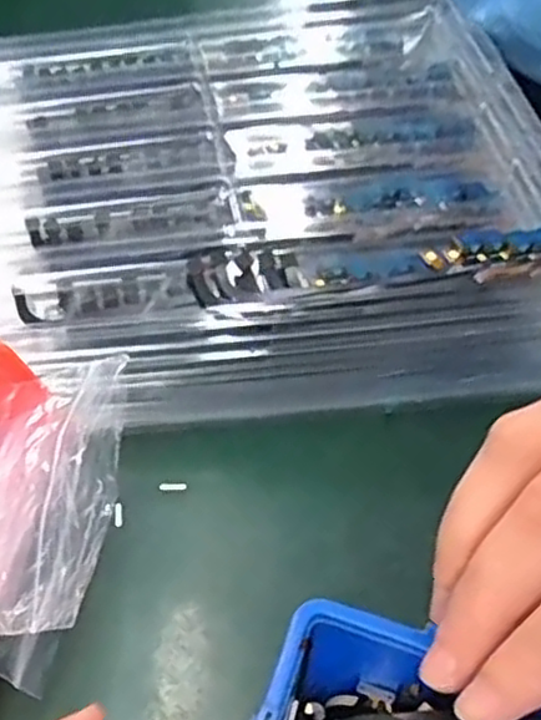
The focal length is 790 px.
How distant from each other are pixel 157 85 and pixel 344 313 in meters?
0.169

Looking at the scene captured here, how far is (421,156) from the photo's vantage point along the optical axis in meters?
0.396

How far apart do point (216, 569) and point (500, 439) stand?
0.165 meters

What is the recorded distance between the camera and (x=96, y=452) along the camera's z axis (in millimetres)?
245

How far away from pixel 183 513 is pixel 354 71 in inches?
9.45

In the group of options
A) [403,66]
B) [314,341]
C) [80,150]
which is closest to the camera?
[314,341]

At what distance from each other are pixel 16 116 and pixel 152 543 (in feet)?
0.729

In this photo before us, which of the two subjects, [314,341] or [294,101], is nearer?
[314,341]

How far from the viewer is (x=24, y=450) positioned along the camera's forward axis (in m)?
0.259

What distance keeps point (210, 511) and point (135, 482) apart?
0.108ft

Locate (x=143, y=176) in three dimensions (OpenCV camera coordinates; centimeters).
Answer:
(-5.8, -7.9, 37.1)

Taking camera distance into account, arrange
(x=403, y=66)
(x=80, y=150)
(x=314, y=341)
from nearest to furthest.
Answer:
(x=314, y=341), (x=80, y=150), (x=403, y=66)

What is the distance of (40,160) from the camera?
0.381 meters

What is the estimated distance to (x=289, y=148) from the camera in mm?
389

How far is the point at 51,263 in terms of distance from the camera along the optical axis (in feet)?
1.103

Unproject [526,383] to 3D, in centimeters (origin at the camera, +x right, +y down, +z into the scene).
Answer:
(10.4, 1.3, 35.8)

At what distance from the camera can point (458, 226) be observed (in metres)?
0.363

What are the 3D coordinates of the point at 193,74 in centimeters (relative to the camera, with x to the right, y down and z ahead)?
(-4.2, -13.6, 42.7)

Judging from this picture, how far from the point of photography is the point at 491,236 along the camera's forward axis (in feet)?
1.152

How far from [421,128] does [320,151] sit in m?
0.051

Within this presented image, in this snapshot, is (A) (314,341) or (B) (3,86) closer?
(A) (314,341)

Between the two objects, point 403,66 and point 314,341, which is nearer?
point 314,341

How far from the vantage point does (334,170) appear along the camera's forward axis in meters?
0.380
